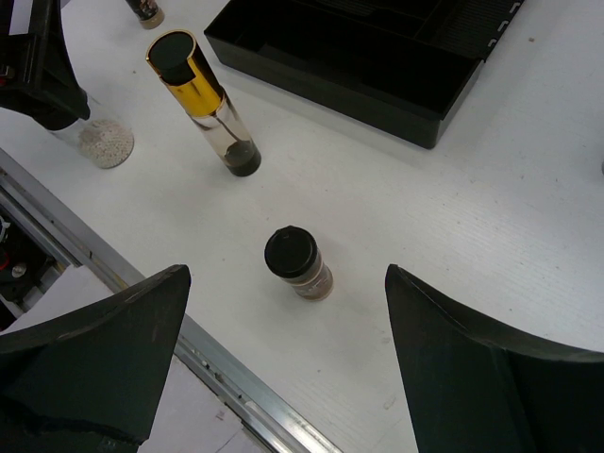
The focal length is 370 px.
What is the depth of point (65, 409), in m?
0.072
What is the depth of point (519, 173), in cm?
37.0
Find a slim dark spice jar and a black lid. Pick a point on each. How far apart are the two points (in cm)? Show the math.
Slim dark spice jar: at (175, 57), depth ≈ 28.6 cm
Black lid: at (290, 252), depth ≈ 28.0 cm
Difference in the image plane ≈ 17.7 cm
Depth difference = 28.6 - 28.0 = 0.6 cm
Distance = √(difference in the image plane² + depth difference²) = √(17.7² + 0.6²) = 17.7 cm
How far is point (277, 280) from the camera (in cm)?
38.4
